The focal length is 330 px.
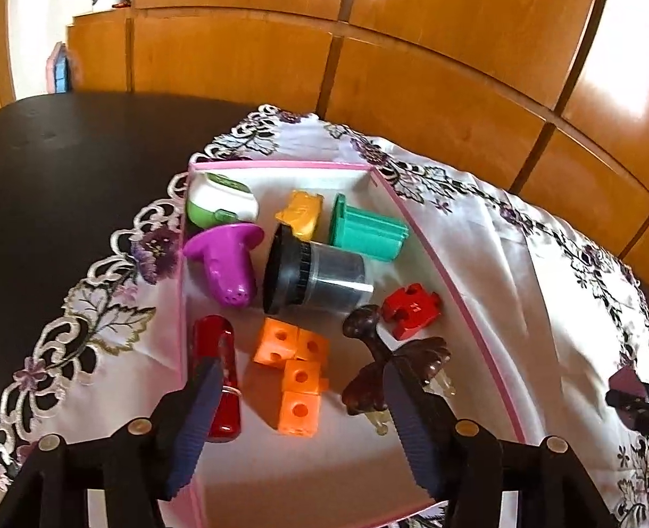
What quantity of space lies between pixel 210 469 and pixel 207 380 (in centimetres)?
8.5

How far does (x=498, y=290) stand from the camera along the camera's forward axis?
0.30 meters

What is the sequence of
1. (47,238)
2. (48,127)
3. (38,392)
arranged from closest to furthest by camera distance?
(38,392) < (47,238) < (48,127)

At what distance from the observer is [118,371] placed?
16.2 cm

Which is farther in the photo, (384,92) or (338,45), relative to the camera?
(384,92)

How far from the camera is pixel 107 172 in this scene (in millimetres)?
297

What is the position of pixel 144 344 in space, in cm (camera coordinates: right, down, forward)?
(-11.2, 5.0, 17.9)

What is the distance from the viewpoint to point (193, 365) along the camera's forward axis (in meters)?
0.16

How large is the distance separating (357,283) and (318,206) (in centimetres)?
9.1

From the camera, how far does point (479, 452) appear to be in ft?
0.21

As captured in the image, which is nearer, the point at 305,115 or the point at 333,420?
the point at 333,420

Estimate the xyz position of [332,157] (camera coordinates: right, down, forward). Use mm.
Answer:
(10, -127, 379)

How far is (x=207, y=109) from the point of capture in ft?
1.48

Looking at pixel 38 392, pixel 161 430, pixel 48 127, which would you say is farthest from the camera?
pixel 48 127

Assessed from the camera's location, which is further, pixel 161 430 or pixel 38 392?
pixel 38 392

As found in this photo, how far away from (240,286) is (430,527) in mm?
189

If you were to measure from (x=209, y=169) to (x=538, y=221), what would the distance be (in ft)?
1.58

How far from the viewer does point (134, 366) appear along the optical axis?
0.550ft

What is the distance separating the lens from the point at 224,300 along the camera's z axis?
0.20 meters

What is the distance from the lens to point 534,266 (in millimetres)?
350

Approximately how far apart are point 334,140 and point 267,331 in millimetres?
322

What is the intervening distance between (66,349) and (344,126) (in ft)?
1.50

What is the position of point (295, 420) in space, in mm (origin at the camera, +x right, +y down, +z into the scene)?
(-14, 79, 152)
